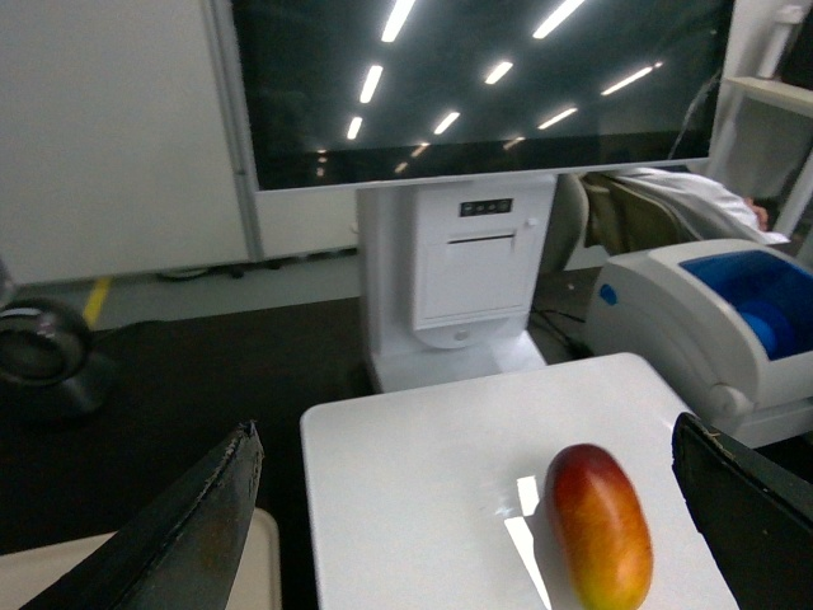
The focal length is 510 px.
Operator: Along the gripper's forward direction, how far do the fingertips have left to the white terminal stand at pixel (445, 272)?
Robot: 13.8 in
Operator: Give the two-axis move, ignoring depth, that centers the gripper on the scale at pixel (419, 497).
Robot: Left 0.3 in and down 10.0 in
Operator: What's the approach distance from the fingertips to the mango at pixel (600, 524)?
Robot: 5.3 in
Operator: In which direction and by how much should the end effector translate sideways to align with the mango at pixel (600, 524)?
Robot: Right 4.2 in
Operator: Quick check: fingertips to the scale at pixel (419, 497), along the approach axis, how far?
Robot: 7.7 in
